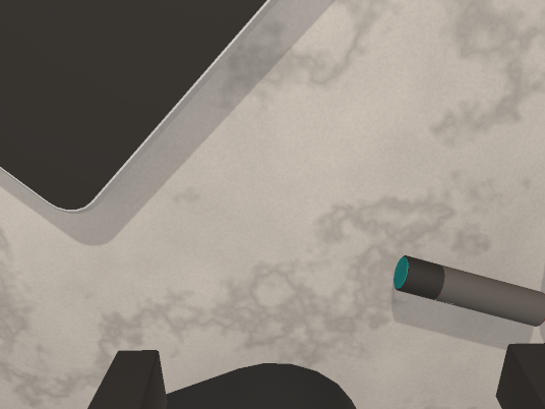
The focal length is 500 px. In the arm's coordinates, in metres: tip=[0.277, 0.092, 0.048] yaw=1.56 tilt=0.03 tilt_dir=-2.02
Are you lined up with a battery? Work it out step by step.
Battery: pixel (471, 291)
Where the gripper would land: (320, 255)
Gap right in the image ≈ 0.042 m
Gap up in the image ≈ -0.007 m
Image right, in the arm's axes = (cos(yaw), sin(yaw)) = (cos(1.56), sin(1.56)) = (0.011, 1.000)
Image up, in the arm's axes = (-sin(yaw), cos(yaw)) = (-1.000, 0.011)
Move = gap right × image right + gap up × image up = 0.042 × (0.011, 1.000) + (-0.007) × (-1.000, 0.011) = (0.007, 0.042) m
Target = tip + move = (0.277, 0.092) + (0.007, 0.042) = (0.284, 0.134) m
Length of the move = √(0.007² + 0.042²) = 0.043 m
Lined up (within 0.02 m)? 0.043 ≥ 0.02, so no
